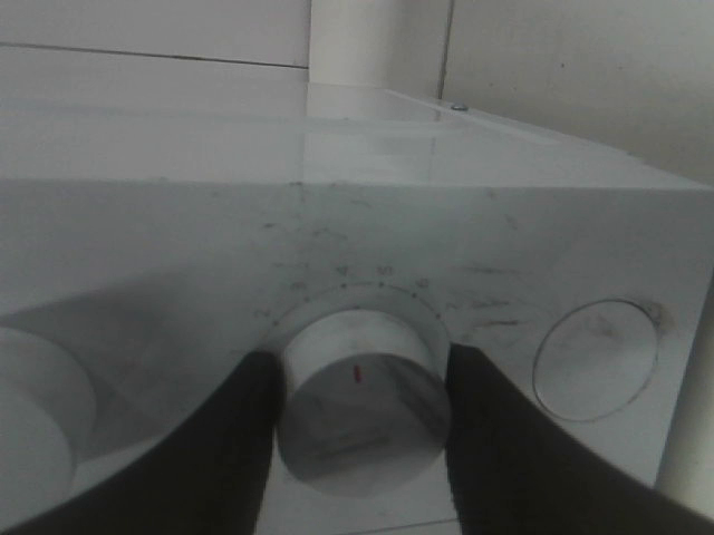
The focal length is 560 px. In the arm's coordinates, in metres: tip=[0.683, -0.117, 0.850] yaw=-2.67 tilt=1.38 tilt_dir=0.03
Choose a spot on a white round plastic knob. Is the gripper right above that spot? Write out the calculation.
White round plastic knob: at (364, 428)
Going straight down, the gripper lands at: (357, 391)
Offset right in the picture ≈ 0.010 m
Offset up in the picture ≈ -0.006 m
Picture right, in the arm's axes = (cos(yaw), sin(yaw)) = (cos(-2.67), sin(-2.67)) = (-0.891, -0.454)
Picture up, in the arm's axes = (-sin(yaw), cos(yaw)) = (0.454, -0.891)
Move = offset right · picture right + offset up · picture up = 0.010 · (-0.891, -0.454) + (-0.006) · (0.454, -0.891) = (-0.012, 0.001) m
Target = tip + move = (0.683, -0.117) + (-0.012, 0.001) = (0.671, -0.116) m
Length of the move = √((-0.012)² + 0.001²) = 0.012 m
Lined up (within 0.02 m)? 0.012 < 0.02, so yes
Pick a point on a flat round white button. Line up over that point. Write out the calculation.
Flat round white button: at (592, 360)
Going straight down, the gripper lands at: (357, 391)
Offset right in the picture ≈ -0.007 m, after correcting for the viewing angle (in raw pixels, the point is right of the landing spot)
Offset up in the picture ≈ 0.004 m
Picture right, in the arm's axes = (cos(yaw), sin(yaw)) = (cos(-2.67), sin(-2.67)) = (-0.891, -0.454)
Picture up, in the arm's axes = (-sin(yaw), cos(yaw)) = (0.454, -0.891)
Move = offset right · picture right + offset up · picture up = -0.007 · (-0.891, -0.454) + 0.004 · (0.454, -0.891) = (0.008, 0.000) m
Target = tip + move = (0.683, -0.117) + (0.008, 0.000) = (0.691, -0.117) m
Length of the move = √(0.008² + 0.000²) = 0.008 m
Lined up to begin with (within 0.02 m)? 0.008 < 0.02, so yes
